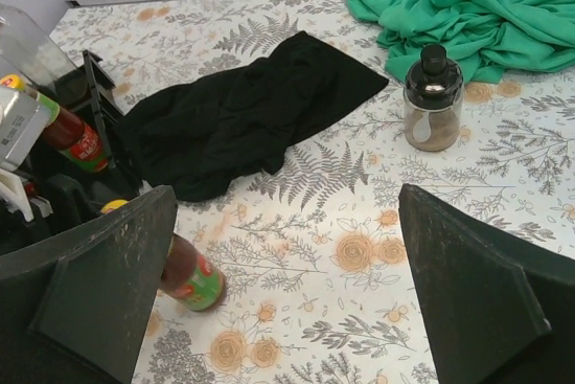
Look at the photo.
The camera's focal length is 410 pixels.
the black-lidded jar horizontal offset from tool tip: Right: 150 mm
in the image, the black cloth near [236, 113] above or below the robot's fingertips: Above
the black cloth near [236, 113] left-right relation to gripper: Left
